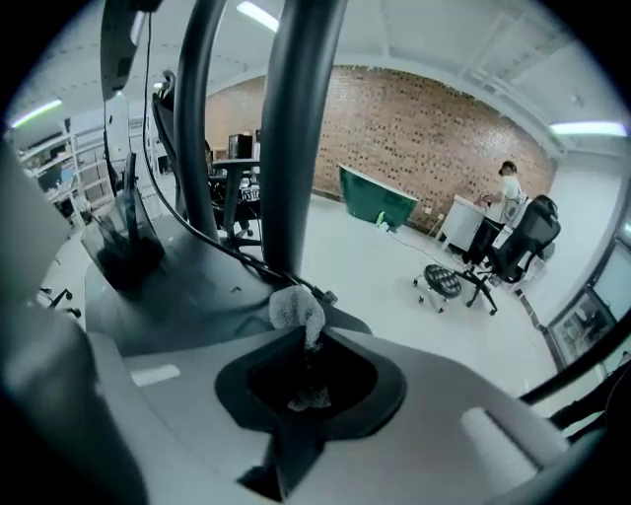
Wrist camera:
- the green tub seen at x=375, y=201 camera depth: 2.02 meters
- point x=329, y=193 camera distance: 2.85 meters
- point x=287, y=199 z distance from camera: 0.12 meters
